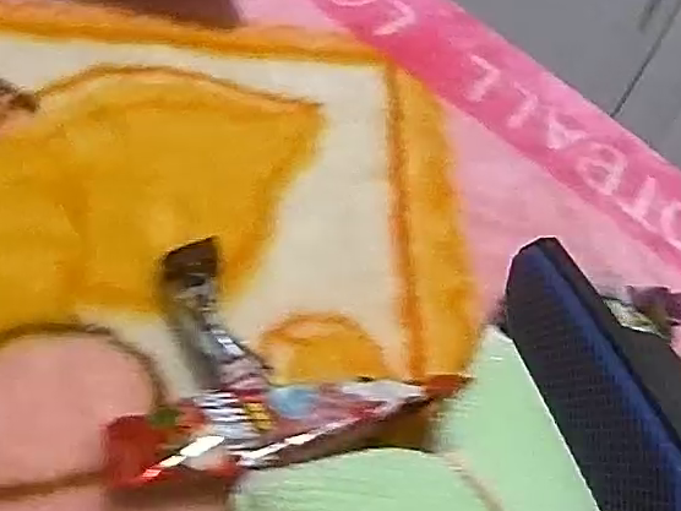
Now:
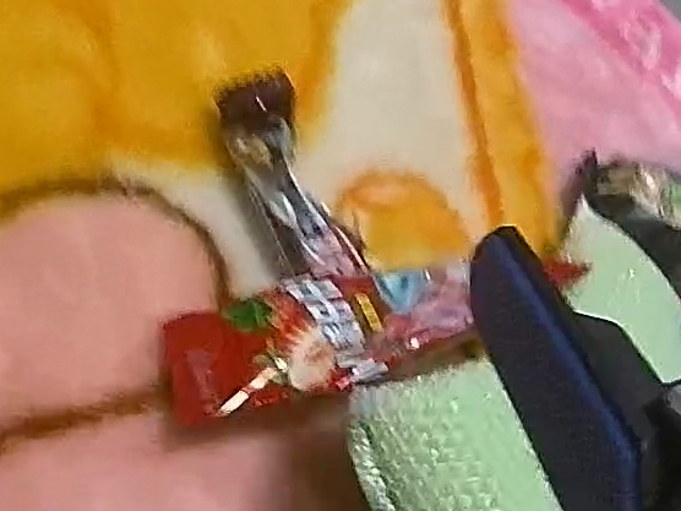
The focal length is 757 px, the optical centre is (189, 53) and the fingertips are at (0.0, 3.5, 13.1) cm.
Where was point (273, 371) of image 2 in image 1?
[178, 456]
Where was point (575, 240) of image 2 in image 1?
[475, 359]
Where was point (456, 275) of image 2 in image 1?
[347, 389]
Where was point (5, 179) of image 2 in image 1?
out of view
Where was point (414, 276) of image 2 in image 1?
[305, 390]
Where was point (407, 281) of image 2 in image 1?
[298, 394]
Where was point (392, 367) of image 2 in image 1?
[278, 456]
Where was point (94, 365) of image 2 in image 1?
[54, 451]
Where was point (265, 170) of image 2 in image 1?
[194, 314]
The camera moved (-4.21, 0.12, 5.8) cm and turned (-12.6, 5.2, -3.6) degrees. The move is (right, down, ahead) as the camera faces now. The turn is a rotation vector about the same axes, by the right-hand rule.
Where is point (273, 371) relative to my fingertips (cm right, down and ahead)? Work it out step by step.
Same point in image 1: (178, 456)
Lens distortion: noticeable, but triangulation still works here
With the camera's turn undone = (178, 456) rotated by (12.6, -5.2, 3.6) degrees = (94, 260)
Shift in x = 94 - 273 = -179 px
Pixels from centre = 94 - 189 = -95 px
Depth = (focal length * move right - pixels from centre * move ahead) / shift = (757 * (-4.21) - (-95) * 5.8) / (-179) = (-3186.97 - (-551)) / (-179) = -2635.97 / (-179) = 14.7 cm
Right of the camera ≈ 1.7 cm
Down from the camera ≈ 6.6 cm
From the fingertips = (right, down, depth) - fingertips = (1.7, 6.6, 14.7) - (0.0, 3.5, 13.1) = (1.7, 3.1, 1.6) cm
Between the fingers? no
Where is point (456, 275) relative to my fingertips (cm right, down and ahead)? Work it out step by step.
Same point in image 1: (347, 389)
Lens distortion: noticeable, but triangulation still works here
With the camera's turn undone = (347, 389) rotated by (12.6, -5.2, 3.6) degrees = (253, 208)
Shift in x = 253 - 456 = -203 px
Pixels from centre = 253 - 189 = 64 px
Depth = (focal length * move right - pixels from centre * move ahead) / shift = (757 * (-4.21) - 64 * 5.8) / (-203) = (-3186.97 - 371.2) / (-203) = -3558.17 / (-203) = 17.5 cm
Right of the camera ≈ 6.7 cm
Down from the camera ≈ 5.5 cm
From the fingertips = (right, down, depth) - fingertips = (6.7, 5.5, 17.5) - (0.0, 3.5, 13.1) = (6.7, 2.0, 4.4) cm
Between the fingers? no
